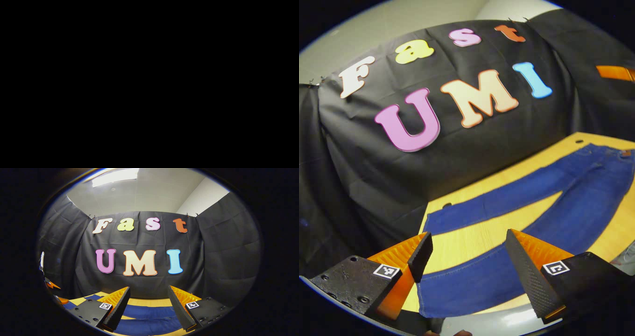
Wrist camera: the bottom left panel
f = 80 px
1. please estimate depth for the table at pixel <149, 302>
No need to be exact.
approx. 627 mm
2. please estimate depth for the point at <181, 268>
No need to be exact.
approx. 758 mm
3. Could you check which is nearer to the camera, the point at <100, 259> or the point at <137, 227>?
the point at <100, 259>
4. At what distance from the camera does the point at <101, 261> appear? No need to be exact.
approx. 695 mm
